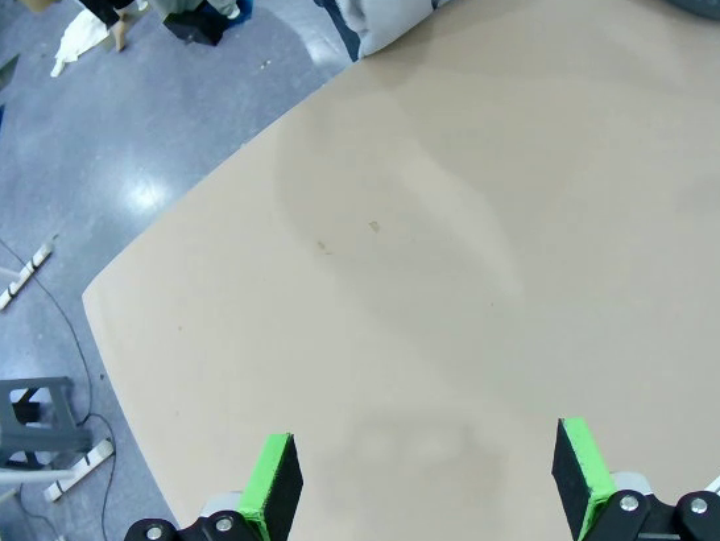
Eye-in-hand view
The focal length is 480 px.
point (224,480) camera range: 17.8in.
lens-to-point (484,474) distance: 15.2in.
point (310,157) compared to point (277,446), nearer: Point (277,446).
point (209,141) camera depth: 66.1in.
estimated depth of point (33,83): 87.9in.
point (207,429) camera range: 18.5in.
